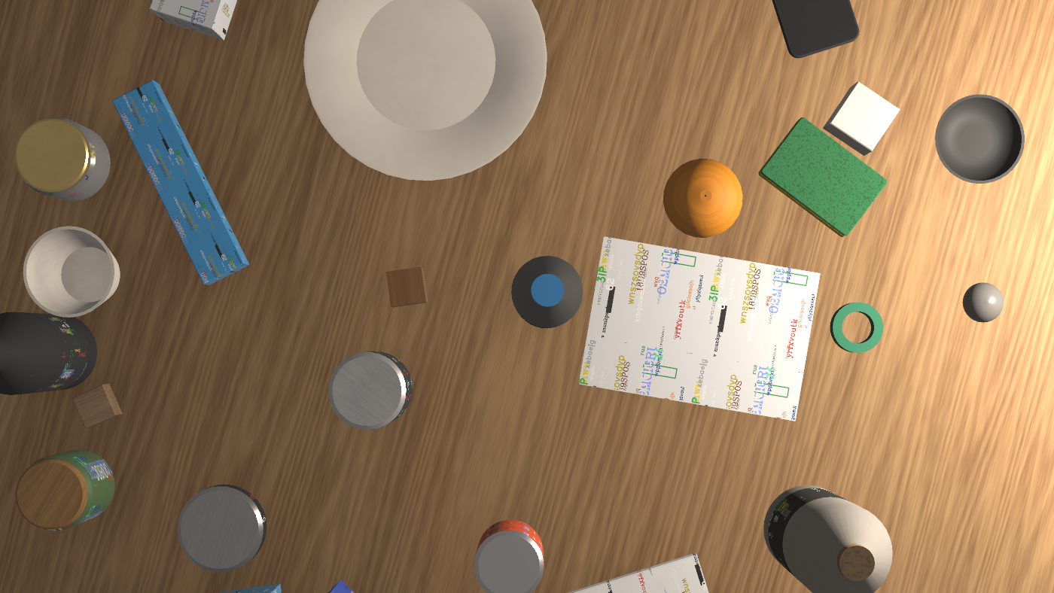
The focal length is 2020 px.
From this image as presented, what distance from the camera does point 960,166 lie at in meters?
2.024

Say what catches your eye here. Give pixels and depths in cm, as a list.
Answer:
- box (180, 182): 199.6 cm
- can (509, 558): 190.3 cm

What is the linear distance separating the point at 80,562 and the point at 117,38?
0.528 meters

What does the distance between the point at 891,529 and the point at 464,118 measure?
594 mm

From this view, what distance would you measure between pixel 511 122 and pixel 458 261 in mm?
149

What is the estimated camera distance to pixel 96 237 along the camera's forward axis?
6.371ft

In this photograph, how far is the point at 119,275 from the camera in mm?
2019

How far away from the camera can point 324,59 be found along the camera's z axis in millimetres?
2023

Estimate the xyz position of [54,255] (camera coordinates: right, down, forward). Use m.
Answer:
(-0.467, -0.041, 1.997)

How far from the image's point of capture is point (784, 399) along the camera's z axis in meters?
2.005

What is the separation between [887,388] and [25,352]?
841mm

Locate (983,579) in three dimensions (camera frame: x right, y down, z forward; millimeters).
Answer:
(457, 283, 2022)

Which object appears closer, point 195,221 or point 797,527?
point 797,527

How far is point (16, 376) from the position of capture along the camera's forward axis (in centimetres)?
181.2

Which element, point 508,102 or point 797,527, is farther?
point 508,102

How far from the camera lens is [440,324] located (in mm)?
2030

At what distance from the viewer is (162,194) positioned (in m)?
1.996
